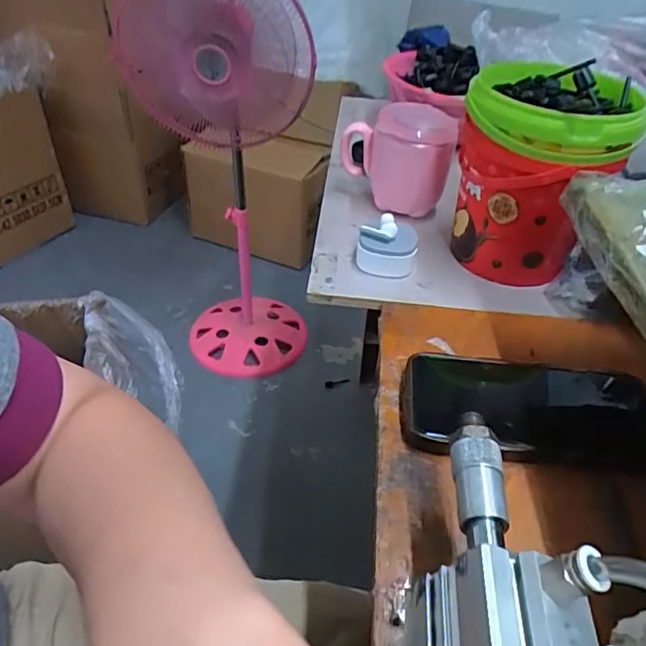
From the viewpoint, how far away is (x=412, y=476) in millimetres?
331

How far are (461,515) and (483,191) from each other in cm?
29.1

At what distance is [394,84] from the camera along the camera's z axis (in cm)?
66.4

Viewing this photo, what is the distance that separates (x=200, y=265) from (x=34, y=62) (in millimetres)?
723

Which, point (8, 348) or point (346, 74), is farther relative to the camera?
point (346, 74)

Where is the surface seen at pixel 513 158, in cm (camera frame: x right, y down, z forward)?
(14.2, -12.3, 40.7)

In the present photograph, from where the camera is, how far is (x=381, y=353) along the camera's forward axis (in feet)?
1.355

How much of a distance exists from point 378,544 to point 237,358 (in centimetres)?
110.9

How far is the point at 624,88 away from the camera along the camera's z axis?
0.437 m

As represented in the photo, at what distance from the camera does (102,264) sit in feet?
5.968

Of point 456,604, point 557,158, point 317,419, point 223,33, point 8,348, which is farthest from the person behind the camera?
point 317,419

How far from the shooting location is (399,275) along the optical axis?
0.484 m

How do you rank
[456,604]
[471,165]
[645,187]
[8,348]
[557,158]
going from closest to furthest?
[456,604] → [8,348] → [645,187] → [557,158] → [471,165]

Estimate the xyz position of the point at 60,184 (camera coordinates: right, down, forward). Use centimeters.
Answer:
(-83.3, -43.8, 175.7)

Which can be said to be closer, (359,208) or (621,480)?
(621,480)

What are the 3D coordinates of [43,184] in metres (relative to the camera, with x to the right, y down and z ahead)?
(-0.863, -0.428, 1.709)

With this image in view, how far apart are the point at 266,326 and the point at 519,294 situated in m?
1.020

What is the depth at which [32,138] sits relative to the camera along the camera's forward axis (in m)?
1.635

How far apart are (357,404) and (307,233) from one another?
0.531 metres

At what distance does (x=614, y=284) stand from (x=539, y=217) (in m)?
0.165

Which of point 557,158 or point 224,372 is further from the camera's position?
point 224,372

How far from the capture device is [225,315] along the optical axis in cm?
146.6

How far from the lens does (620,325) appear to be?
418 mm
